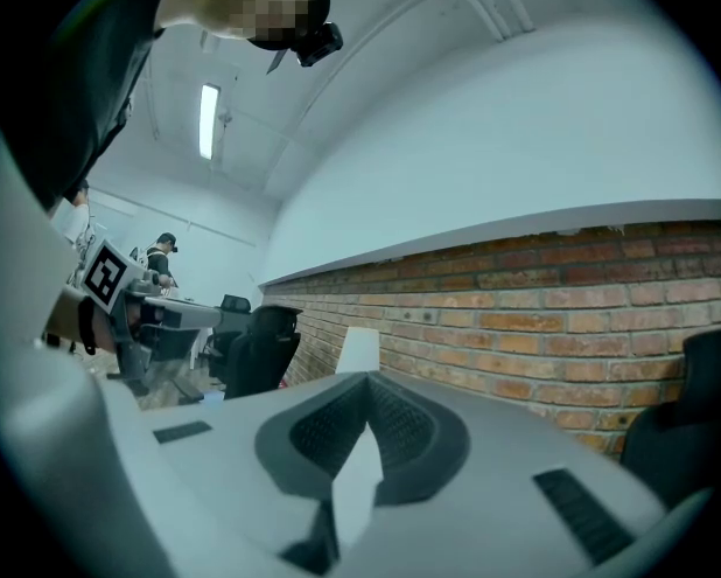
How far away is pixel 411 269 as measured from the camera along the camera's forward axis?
0.674 m

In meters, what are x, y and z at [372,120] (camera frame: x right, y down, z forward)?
(0.083, -1.252, 1.012)

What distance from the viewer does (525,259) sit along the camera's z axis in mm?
376

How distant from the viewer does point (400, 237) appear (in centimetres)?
56.9

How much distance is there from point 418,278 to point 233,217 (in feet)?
10.700

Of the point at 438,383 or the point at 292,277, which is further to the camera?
the point at 292,277

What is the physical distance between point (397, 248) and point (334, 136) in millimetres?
1888

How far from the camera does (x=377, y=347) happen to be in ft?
1.937

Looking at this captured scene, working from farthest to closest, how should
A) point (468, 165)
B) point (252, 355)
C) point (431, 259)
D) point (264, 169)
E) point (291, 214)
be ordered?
1. point (264, 169)
2. point (291, 214)
3. point (252, 355)
4. point (431, 259)
5. point (468, 165)

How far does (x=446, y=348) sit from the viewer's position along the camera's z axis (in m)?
0.500

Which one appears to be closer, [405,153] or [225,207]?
[405,153]

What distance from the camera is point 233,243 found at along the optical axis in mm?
2566

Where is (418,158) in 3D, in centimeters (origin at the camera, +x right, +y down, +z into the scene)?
(22.6, -51.6, 58.1)

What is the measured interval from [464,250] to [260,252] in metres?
3.170

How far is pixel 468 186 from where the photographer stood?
410 mm

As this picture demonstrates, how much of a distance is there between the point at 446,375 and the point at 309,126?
243.3cm

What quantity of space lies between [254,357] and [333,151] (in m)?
1.874

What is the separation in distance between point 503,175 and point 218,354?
197.1 centimetres

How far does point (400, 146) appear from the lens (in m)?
0.683

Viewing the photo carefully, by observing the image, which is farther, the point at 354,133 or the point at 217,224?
the point at 217,224

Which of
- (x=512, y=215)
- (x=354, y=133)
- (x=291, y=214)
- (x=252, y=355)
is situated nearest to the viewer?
(x=512, y=215)

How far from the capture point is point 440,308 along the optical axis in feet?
1.797

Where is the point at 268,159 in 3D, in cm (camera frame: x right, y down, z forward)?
(-131.6, -183.5, 201.8)
